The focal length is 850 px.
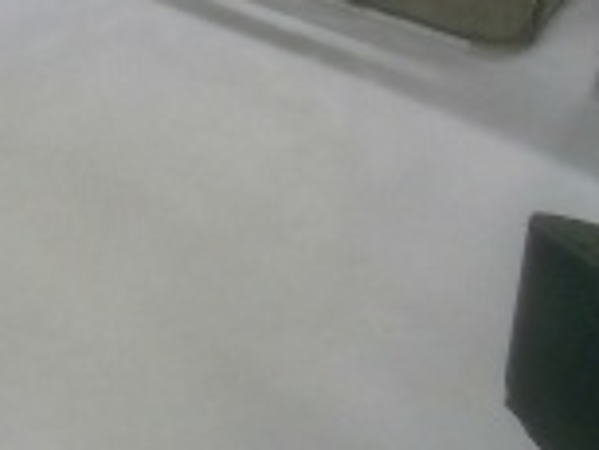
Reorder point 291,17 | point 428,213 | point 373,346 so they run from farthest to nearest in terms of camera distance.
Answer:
point 291,17 > point 428,213 > point 373,346

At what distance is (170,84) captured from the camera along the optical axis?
0.822ft

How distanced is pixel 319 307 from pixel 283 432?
31mm

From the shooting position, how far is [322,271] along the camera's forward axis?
203mm

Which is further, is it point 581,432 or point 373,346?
point 373,346

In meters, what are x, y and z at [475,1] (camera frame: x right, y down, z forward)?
(0.045, -0.058, 0.232)

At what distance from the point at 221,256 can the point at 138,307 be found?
2.4cm

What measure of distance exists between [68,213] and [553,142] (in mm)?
124

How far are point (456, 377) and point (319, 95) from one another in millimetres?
92

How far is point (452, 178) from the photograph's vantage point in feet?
0.712

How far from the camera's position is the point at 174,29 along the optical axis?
10.49 inches

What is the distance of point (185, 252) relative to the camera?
211mm

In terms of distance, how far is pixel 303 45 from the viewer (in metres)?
0.255

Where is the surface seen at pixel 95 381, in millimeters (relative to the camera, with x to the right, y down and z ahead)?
(-47, 36, 189)

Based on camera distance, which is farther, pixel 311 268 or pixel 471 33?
pixel 471 33

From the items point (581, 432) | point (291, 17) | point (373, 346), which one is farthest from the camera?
point (291, 17)

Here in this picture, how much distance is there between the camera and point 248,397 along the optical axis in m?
0.184

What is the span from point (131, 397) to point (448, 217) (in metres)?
0.085

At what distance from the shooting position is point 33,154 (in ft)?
0.780

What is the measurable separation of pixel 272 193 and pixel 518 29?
79mm

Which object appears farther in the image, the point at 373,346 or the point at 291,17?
the point at 291,17

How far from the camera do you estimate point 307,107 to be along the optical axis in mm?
238

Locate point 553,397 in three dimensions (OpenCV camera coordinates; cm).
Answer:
(2.6, 1.8, 9.7)
